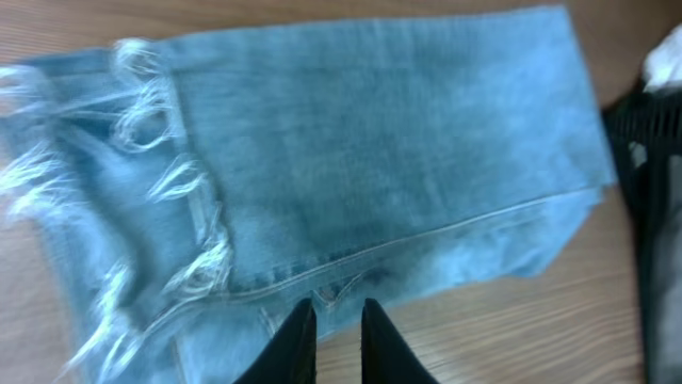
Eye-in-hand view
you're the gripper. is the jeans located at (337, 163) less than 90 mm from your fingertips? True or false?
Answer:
False.
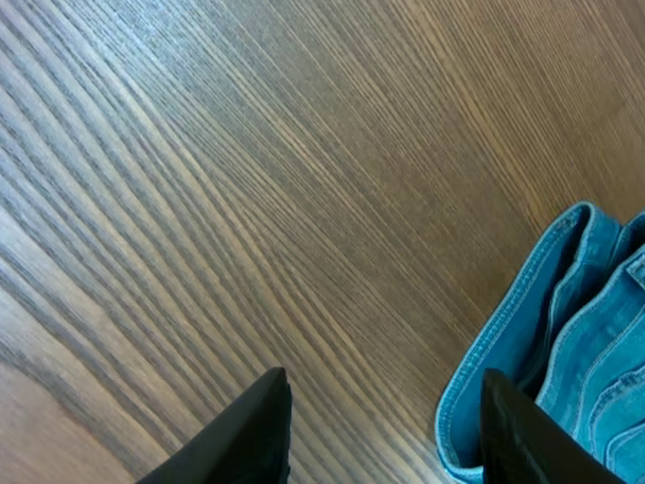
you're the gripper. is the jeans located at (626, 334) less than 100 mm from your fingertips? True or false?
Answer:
False.
